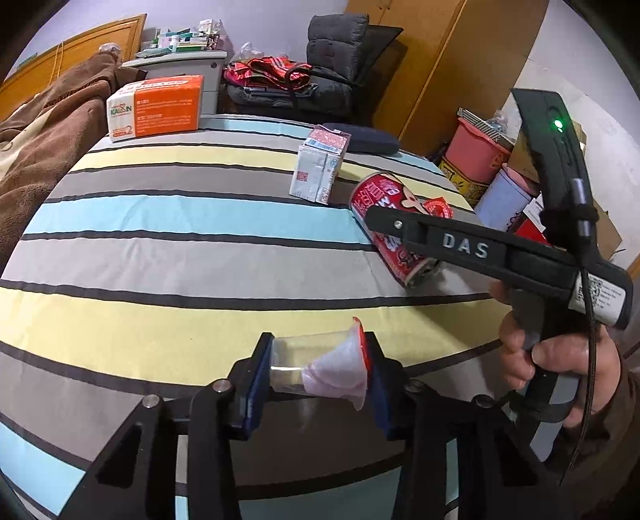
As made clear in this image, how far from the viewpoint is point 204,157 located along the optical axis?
0.706 ft

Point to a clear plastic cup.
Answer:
(308, 360)

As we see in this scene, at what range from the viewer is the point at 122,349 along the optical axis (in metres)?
0.096

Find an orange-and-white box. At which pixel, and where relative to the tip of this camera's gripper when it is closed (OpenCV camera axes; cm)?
(156, 107), offset (-19.0, -23.5, 6.4)

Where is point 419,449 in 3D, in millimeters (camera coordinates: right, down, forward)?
(27, 46, 49)

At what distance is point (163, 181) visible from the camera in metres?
0.179

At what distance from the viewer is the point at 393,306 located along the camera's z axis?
0.543ft

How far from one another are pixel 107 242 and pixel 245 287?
0.366 ft

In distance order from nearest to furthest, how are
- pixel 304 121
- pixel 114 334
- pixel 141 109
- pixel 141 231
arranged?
pixel 114 334 < pixel 141 231 < pixel 141 109 < pixel 304 121

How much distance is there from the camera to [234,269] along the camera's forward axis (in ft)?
0.483

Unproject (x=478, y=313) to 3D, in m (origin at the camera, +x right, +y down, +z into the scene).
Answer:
(0.149, 0.035, 0.189)

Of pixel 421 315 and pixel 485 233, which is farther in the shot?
pixel 421 315

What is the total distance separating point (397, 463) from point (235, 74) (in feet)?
2.892

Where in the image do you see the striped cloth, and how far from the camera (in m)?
[160,247], 0.140 m

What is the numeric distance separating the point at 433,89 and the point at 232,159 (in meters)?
0.818

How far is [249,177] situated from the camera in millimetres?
211

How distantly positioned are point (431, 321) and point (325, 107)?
82.0 centimetres

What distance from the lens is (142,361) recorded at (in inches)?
3.83

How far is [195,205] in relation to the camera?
171 mm

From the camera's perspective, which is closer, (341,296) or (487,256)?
(487,256)
